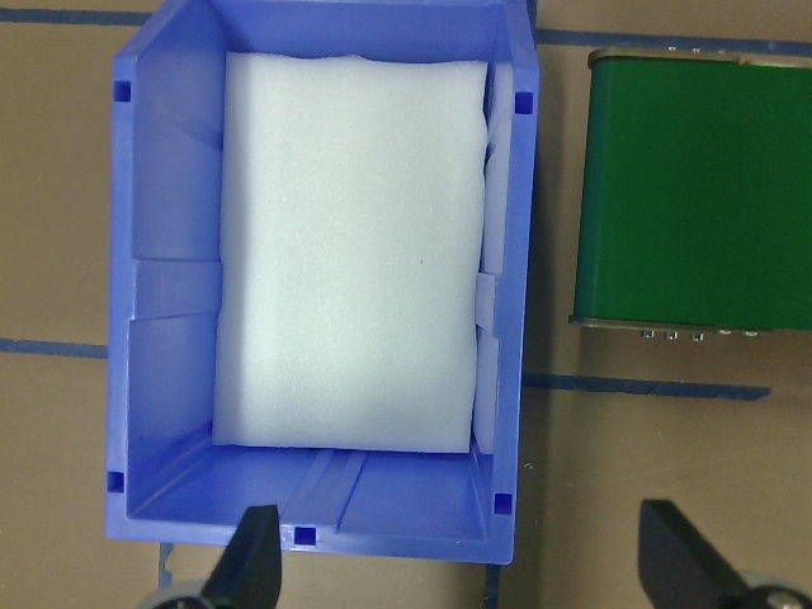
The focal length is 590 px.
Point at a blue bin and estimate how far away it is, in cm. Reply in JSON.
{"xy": [179, 489], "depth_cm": 32.1}
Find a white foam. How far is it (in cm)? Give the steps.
Pixel: (353, 155)
Edge pixels: (343, 447), (358, 59)
Size in pixels = √((358 - 343)² + (447 - 59)²) = 388 px
Physical size ≈ 24.6 cm
Distance = focal length · physical size / size in pixels = 590 · 24.6 / 388 = 37.4 cm
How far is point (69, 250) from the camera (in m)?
0.418
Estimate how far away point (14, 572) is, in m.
0.432
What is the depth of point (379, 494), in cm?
32.6
